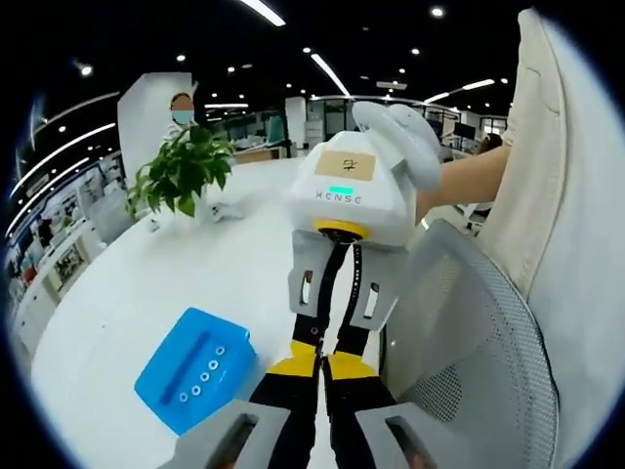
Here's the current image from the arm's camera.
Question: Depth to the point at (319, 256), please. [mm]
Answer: 145 mm

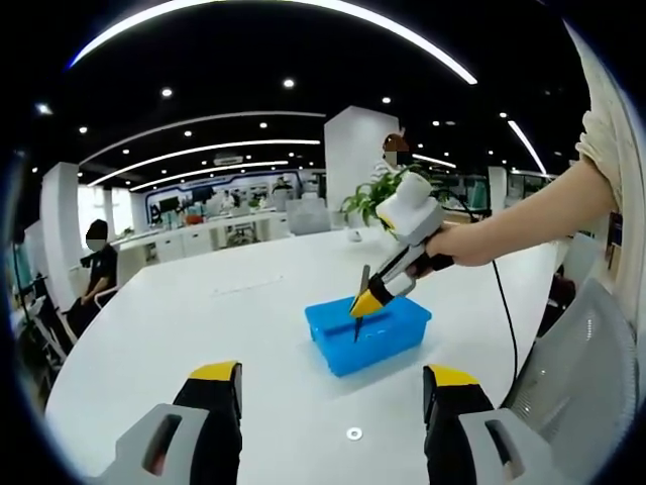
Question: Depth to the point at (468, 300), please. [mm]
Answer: 416 mm

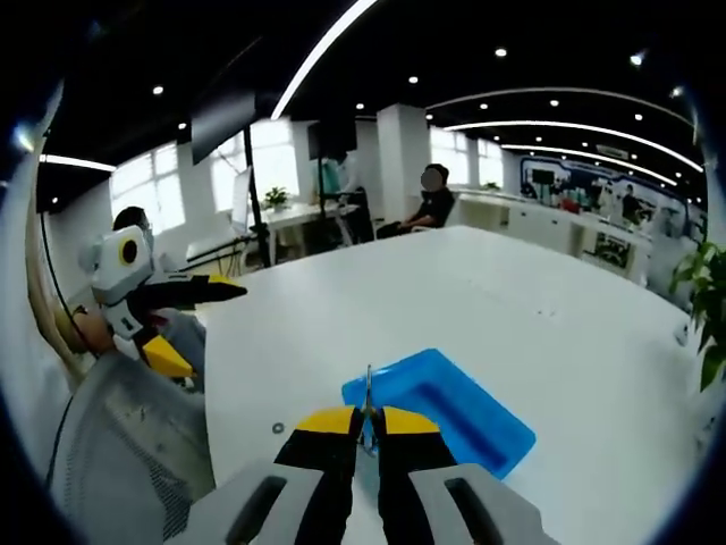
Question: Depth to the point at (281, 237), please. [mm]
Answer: 3048 mm

